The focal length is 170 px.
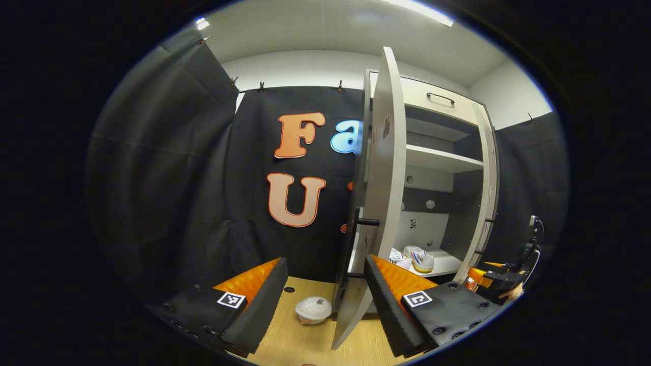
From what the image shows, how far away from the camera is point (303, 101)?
36.97 inches

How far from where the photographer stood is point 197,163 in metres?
0.640

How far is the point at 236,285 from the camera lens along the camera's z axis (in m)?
0.083

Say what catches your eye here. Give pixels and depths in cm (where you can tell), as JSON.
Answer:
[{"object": "white lidded bowl", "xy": [314, 310]}, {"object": "white shoe cabinet", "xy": [438, 159], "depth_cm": 51.6}, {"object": "wooden floor", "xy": [305, 340]}]

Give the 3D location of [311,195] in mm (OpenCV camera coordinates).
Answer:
(-80, 67, 882)

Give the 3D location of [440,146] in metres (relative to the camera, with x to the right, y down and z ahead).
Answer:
(0.620, -0.236, 0.696)

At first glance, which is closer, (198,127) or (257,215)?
(198,127)

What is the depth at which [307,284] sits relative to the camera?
792mm

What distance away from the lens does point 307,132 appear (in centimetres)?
91.0

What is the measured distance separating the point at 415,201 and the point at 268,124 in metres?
0.985

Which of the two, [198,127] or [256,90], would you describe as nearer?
[198,127]

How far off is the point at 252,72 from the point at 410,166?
1571mm

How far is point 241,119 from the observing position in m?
0.884

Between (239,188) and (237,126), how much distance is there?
1.486 ft

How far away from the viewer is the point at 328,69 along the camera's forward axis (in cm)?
98.8

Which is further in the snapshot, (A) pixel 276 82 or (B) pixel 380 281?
(A) pixel 276 82

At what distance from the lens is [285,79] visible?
3.316ft

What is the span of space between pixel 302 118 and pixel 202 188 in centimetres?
74.7
